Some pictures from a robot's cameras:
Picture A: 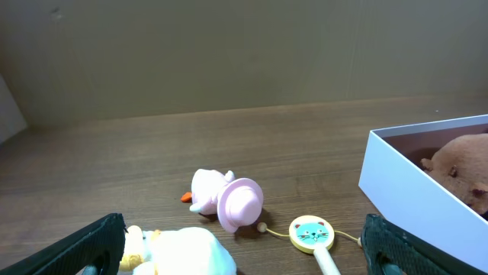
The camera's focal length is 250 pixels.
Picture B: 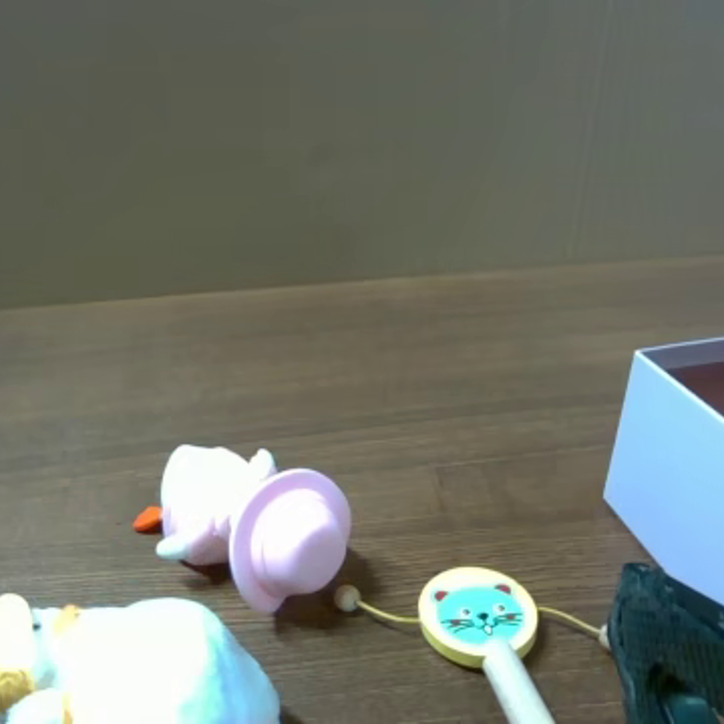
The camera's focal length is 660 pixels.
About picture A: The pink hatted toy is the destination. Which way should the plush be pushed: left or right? Left.
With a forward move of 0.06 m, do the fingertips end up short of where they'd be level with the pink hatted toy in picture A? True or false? True.
